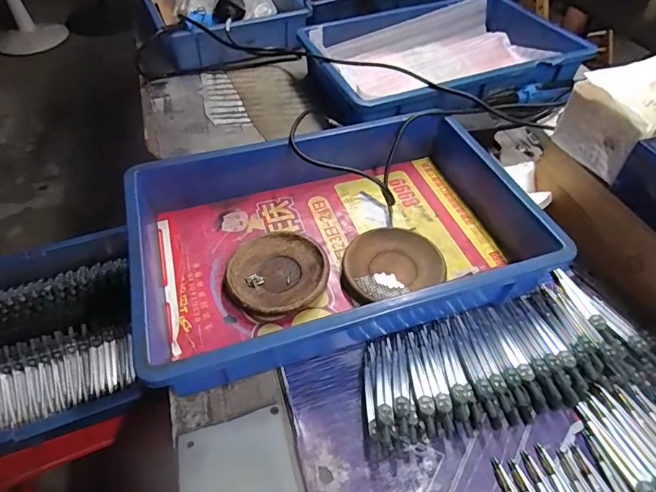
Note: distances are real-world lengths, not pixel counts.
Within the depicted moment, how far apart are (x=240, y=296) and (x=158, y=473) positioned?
0.533 metres

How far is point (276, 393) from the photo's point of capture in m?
0.421

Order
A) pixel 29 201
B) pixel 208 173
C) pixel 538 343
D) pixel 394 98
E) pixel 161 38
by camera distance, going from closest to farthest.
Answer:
pixel 538 343 < pixel 208 173 < pixel 394 98 < pixel 161 38 < pixel 29 201

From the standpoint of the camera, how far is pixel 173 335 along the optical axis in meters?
0.457

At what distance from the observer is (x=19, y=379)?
529mm

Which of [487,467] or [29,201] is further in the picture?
[29,201]

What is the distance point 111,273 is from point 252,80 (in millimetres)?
424

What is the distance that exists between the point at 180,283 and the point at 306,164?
0.225 m

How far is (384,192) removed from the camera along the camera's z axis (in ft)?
1.904

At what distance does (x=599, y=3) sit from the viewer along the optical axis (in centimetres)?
150.8

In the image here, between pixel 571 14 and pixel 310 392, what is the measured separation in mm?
1799

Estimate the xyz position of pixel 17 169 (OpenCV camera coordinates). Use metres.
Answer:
(-1.105, -0.271, 1.543)

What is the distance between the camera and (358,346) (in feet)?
1.486

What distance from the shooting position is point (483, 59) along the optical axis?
0.791 metres

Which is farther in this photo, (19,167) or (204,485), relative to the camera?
(19,167)

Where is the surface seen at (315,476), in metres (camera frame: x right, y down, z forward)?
(-0.011, 0.197, 0.373)

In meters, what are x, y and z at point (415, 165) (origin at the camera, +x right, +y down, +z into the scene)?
(0.128, -0.118, 0.643)

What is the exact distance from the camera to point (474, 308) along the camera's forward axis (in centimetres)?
47.6

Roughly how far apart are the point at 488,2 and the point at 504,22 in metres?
0.053

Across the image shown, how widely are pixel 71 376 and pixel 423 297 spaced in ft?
1.466

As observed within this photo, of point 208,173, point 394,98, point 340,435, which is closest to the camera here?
point 340,435

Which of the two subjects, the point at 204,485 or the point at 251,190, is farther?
the point at 251,190

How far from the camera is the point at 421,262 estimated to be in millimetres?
512
